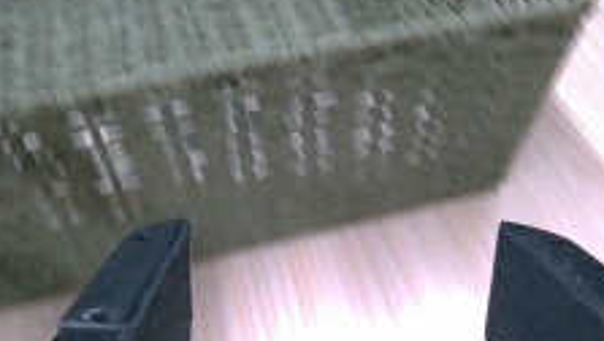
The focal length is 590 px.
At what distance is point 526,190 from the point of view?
318 mm

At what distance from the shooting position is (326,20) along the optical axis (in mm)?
408

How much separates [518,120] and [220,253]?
15.5 cm

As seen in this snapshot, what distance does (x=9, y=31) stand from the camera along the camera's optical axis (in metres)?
0.399

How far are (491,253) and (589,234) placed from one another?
0.172 ft

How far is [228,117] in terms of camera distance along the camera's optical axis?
0.725 feet

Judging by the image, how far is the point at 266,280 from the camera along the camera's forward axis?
11.11 inches

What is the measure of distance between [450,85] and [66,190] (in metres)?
0.158

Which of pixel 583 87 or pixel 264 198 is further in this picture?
pixel 583 87

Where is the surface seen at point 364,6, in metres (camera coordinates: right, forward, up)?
(0.043, 0.418, 0.112)

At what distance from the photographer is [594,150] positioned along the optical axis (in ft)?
1.102

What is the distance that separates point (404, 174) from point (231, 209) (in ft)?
0.277

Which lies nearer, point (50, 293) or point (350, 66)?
point (350, 66)

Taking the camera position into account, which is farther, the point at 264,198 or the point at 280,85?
the point at 264,198

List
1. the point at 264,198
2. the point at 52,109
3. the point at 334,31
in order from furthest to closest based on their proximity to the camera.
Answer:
the point at 334,31
the point at 264,198
the point at 52,109

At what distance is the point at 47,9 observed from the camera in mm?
415

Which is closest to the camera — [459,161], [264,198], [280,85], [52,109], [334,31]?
[52,109]

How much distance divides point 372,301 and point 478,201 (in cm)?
8.4

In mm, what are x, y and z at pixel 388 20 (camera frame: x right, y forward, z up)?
(58, 409, 101)

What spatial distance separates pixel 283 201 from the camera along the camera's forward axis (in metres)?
0.270

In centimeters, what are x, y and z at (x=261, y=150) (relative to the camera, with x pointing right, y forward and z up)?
(-1.7, 23.9, 0.8)

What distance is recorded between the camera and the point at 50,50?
0.388 metres

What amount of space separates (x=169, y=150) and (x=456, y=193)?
6.23 inches
